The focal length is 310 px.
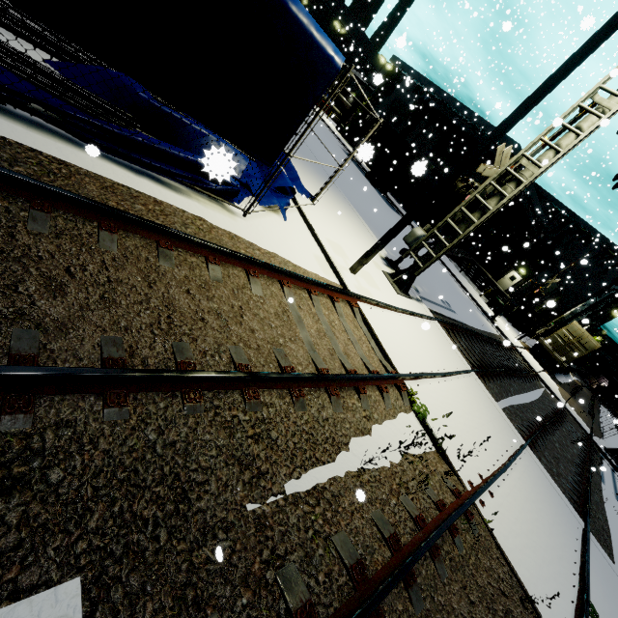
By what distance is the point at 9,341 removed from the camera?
2.23 meters

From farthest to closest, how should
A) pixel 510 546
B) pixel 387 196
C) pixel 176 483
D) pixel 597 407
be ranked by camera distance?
pixel 597 407
pixel 387 196
pixel 510 546
pixel 176 483

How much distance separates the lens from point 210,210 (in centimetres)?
570

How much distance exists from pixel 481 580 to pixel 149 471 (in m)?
4.50

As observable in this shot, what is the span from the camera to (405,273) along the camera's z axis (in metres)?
10.3

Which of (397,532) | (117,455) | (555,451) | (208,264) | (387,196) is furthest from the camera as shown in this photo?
(387,196)

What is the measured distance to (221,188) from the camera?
19.5 ft

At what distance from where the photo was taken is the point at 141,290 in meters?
3.32

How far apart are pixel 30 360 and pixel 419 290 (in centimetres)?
1384

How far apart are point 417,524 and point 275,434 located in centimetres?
220

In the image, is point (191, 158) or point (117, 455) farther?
point (191, 158)

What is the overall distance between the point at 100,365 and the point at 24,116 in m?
3.85

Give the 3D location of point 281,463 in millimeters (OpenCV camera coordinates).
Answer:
(-287, 1604, 3219)

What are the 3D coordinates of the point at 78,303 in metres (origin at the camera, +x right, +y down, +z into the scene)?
(-2.05, -0.05, 2.76)

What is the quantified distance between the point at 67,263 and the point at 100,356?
1.07 meters

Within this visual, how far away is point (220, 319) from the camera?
3.87 meters

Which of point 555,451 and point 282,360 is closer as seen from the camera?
point 282,360

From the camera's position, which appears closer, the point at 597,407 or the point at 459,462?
the point at 459,462

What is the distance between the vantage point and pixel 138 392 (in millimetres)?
2572

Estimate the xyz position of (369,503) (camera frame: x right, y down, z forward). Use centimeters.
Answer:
(71, 229, 364)

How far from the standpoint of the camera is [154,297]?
3367 millimetres

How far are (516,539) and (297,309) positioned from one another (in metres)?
5.34

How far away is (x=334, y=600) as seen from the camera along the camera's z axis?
259 centimetres
